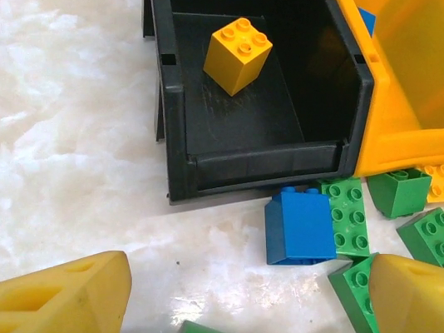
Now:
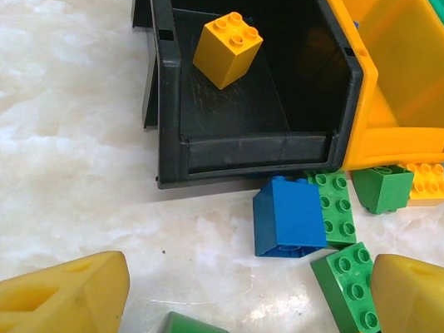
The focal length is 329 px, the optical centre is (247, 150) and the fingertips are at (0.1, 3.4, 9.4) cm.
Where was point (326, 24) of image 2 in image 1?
[336, 29]
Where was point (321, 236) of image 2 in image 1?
[331, 248]
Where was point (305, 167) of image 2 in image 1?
[316, 177]
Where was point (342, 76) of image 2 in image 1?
[354, 82]
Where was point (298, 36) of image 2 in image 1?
[309, 38]
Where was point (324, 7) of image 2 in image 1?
[334, 10]
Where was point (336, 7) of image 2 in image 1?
[346, 10]
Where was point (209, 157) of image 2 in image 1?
[217, 174]
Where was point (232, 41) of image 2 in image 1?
[240, 50]
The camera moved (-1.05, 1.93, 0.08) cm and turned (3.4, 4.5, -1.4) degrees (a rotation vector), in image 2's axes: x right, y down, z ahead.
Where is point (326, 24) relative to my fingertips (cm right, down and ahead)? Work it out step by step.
In image 1: (336, 29)
Lens distortion: small
Without the rotation = (336, 29) rotated by (-3.4, -4.5, 1.4) degrees = (310, 54)
Shift in y = 54 - 24 = 30 px
Pixels from centre = 54 - 150 = -96 px
Depth = (focal length · move down - pixels from centre · move ahead) / shift = (329 · 1.93 - (-96) · 0.08) / 30 = (634.97 - (-7.68)) / 30 = 642.65 / 30 = 21.4 cm
Right of the camera = (x - centre x) · depth / focal length = (326 - 247) · 21.4 / 329 = 5.1 cm
Down from the camera = (y - centre y) · depth / focal length = (24 - 150) · 21.4 / 329 = -8.2 cm
Offset = (right, down, depth) - fingertips = (5.1, -8.2, 21.4) - (0.1, 3.4, 9.4) = (5.0, -11.6, 12.0) cm
Between the fingers? no
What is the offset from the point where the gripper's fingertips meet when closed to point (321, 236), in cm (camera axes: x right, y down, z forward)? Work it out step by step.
In image 1: (331, 248)
Lens distortion: small
Without the rotation = (331, 248) rotated by (-3.4, -4.5, 1.4) degrees = (303, 270)
Shift in y = 270 - 236 = 34 px
Pixels from centre = 270 - 150 = 120 px
Depth = (focal length · move down - pixels from centre · move ahead) / shift = (329 · 1.93 - 120 · 0.08) / 34 = (634.97 - 9.6) / 34 = 625.37 / 34 = 18.4 cm
Right of the camera = (x - centre x) · depth / focal length = (321 - 247) · 18.4 / 329 = 4.1 cm
Down from the camera = (y - centre y) · depth / focal length = (236 - 150) · 18.4 / 329 = 4.8 cm
Offset = (right, down, depth) - fingertips = (4.1, 4.8, 18.4) - (0.1, 3.4, 9.4) = (4.0, 1.4, 9.0) cm
Between the fingers? no
